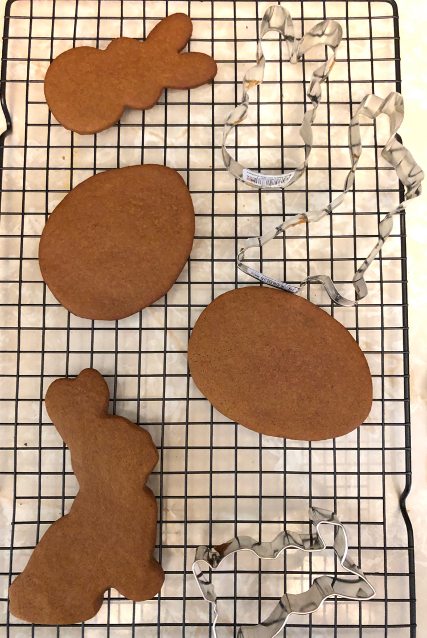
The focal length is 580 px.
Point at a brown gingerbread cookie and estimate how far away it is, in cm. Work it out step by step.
Pixel: (95, 514)
Edge pixels: (79, 621), (101, 376)
Apparent span = √((101 - 79)² + (621 - 376)²) = 246 px
Physical span ≈ 13.9 cm
Distance = focal length · physical span / apparent span = 580 · 13.9 / 246 = 32.8 cm
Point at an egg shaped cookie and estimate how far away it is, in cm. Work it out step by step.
Pixel: (279, 365)
Edge pixels: (196, 323), (369, 410)
Apparent span = √((369 - 196)² + (410 - 323)²) = 194 px
Physical span ≈ 11.2 cm
Distance = focal length · physical span / apparent span = 580 · 11.2 / 194 = 33.5 cm
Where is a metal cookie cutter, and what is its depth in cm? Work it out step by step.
Pixel: (257, 76)
Edge pixels: (254, 186), (323, 20)
Apparent span = √((323 - 254)² + (186 - 20)²) = 180 px
Physical span ≈ 10.5 cm
Distance = focal length · physical span / apparent span = 580 · 10.5 / 180 = 33.8 cm
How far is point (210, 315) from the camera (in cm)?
33.9
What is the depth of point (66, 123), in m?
0.347
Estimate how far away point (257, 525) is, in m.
0.341
